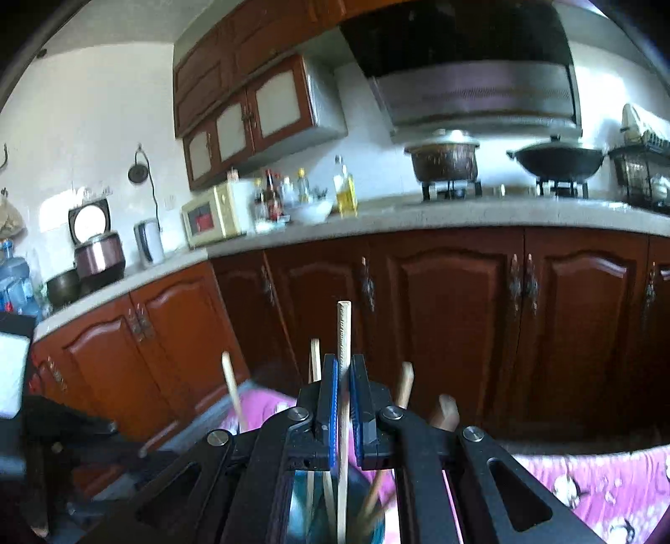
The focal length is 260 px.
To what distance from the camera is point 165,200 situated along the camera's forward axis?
4.242 feet

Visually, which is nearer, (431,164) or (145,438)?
(431,164)

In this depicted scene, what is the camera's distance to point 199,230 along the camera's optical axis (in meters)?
1.324

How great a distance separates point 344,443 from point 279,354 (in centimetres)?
101.1

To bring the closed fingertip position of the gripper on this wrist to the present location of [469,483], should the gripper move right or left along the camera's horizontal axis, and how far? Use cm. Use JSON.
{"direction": "right", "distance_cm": 3.5}

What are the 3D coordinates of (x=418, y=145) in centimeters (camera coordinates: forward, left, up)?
(65.4, -24.2, 45.6)

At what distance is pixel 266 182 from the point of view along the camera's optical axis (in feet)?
3.697

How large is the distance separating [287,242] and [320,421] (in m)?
0.766

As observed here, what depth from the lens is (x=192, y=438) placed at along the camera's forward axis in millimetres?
983

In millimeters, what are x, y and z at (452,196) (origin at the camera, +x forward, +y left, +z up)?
(728, -369, 327)

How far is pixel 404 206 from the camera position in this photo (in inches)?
25.71

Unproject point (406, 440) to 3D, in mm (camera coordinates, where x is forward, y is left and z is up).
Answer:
(68, -21, -44)

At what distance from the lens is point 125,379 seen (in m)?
0.735

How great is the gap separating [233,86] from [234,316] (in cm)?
120.5

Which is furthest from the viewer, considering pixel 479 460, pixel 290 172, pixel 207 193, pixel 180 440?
pixel 290 172

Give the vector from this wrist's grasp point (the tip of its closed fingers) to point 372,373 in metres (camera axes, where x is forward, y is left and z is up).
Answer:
(0.719, -0.116, -0.220)

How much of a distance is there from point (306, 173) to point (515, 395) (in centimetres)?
138.0

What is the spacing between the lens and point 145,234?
36.86 inches

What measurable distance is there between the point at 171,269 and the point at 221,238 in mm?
380

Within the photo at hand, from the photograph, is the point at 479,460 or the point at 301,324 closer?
the point at 479,460

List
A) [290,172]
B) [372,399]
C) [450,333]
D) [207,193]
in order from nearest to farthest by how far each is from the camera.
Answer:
[372,399], [450,333], [207,193], [290,172]

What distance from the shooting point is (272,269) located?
896 millimetres

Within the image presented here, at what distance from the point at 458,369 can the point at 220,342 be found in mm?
1033

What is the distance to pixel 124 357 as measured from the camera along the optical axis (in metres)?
0.741

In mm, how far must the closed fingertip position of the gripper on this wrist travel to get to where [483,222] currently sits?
518

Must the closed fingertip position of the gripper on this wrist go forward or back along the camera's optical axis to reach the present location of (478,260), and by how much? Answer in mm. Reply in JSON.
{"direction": "forward", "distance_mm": 411}

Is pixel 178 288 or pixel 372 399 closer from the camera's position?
pixel 372 399
